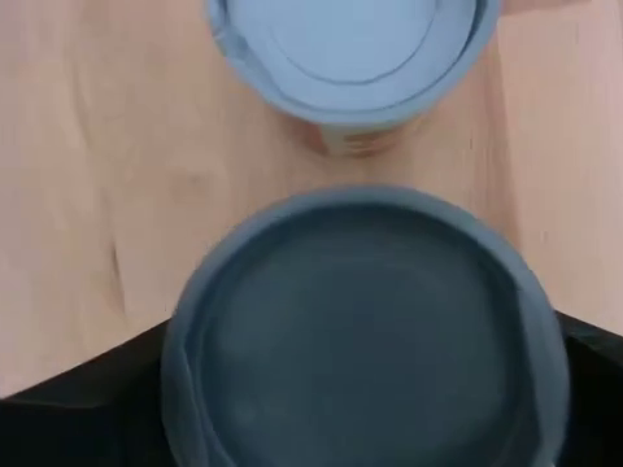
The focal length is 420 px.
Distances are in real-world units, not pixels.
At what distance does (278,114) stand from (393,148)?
4.1cm

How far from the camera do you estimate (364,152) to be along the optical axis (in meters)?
0.142

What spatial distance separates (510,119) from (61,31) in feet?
0.522

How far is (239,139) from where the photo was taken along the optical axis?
146 mm

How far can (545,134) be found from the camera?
13.7 centimetres

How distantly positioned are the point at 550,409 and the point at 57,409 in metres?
0.078

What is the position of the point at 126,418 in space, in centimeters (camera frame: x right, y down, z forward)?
(-2.7, 2.7, 6.2)

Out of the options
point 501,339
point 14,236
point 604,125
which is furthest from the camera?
point 14,236

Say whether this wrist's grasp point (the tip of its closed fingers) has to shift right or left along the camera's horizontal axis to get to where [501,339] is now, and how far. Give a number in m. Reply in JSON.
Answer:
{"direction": "right", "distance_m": 0.020}

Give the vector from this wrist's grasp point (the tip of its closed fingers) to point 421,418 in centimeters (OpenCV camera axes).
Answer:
(0.5, 1.4, -3.3)

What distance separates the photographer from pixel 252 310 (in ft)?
0.249

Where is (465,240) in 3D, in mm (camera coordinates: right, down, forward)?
(27, 1, 73)

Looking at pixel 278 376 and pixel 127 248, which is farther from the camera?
pixel 127 248

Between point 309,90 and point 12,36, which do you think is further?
point 12,36

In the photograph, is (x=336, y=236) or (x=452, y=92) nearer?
(x=336, y=236)

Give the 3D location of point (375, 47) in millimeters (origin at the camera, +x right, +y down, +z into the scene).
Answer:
(14, -40, 88)

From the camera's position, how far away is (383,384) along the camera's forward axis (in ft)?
0.248

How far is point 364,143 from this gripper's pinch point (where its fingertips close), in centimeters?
5.9

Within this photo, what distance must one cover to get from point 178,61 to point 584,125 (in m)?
0.140

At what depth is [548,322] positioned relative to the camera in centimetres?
7.3

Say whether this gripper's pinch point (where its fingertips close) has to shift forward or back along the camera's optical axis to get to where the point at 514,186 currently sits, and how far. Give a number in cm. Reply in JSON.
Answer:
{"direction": "forward", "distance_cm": 3.0}

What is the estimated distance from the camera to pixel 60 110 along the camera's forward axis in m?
0.152

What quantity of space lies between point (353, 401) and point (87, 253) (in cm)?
11.9

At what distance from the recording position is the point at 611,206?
13.6 cm

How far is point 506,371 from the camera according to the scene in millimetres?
74

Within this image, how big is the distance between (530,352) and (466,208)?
0.074m

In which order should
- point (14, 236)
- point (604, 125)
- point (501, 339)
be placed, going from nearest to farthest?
point (501, 339) < point (604, 125) < point (14, 236)
